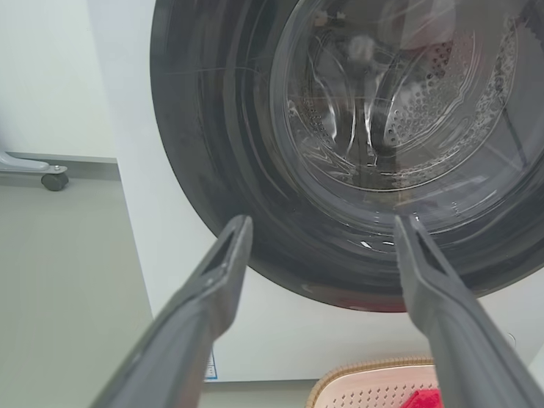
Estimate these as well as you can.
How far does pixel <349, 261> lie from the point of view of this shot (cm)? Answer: 41.8 cm.
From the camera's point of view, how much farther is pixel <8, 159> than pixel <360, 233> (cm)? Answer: 78.1 cm.
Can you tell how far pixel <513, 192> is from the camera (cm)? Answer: 38.4 cm.
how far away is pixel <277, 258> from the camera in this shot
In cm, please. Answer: 41.6 cm.
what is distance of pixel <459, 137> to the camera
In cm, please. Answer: 39.5 cm.
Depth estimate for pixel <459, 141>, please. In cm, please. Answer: 39.8 cm.
